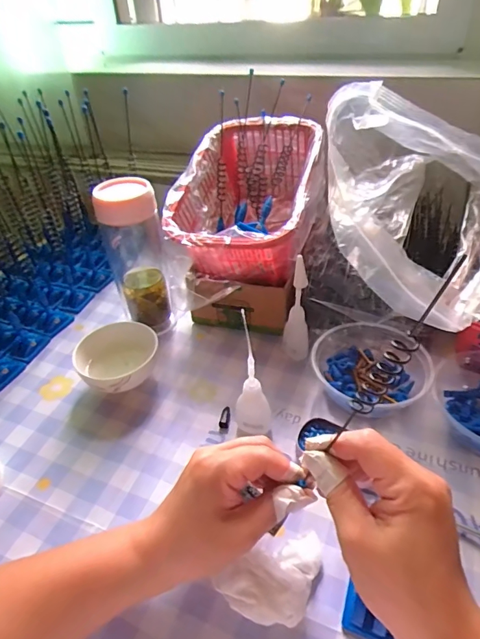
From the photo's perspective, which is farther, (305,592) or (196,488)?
(305,592)

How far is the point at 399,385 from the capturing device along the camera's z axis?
0.433 metres

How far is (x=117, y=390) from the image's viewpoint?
43.4 centimetres

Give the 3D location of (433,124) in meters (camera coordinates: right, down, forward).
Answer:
(0.175, -0.176, 0.383)

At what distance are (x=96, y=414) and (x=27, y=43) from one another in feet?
2.101

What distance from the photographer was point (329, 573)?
31.8 centimetres

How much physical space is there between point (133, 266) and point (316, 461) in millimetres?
340

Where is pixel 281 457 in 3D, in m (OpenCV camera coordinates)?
(0.029, 0.096, 0.296)

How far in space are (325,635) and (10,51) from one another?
893 mm

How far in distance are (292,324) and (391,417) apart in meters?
0.139

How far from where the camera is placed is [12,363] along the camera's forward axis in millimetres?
499

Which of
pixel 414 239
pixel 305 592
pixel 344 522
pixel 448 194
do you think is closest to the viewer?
pixel 344 522

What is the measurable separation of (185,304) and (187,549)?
0.282 m

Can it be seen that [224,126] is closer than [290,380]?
No

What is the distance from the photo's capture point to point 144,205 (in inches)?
17.65

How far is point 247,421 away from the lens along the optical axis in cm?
40.1

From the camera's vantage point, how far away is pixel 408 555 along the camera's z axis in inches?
8.54

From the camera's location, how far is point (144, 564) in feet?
0.880

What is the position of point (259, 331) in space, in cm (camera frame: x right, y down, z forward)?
(2.3, 1.5, 51.6)

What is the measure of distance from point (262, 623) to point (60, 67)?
85.1cm

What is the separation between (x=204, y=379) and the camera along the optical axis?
46.9 centimetres

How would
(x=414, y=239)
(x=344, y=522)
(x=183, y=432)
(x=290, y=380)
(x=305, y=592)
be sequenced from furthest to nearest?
(x=414, y=239) > (x=290, y=380) > (x=183, y=432) > (x=305, y=592) > (x=344, y=522)

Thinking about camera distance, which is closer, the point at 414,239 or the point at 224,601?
the point at 224,601
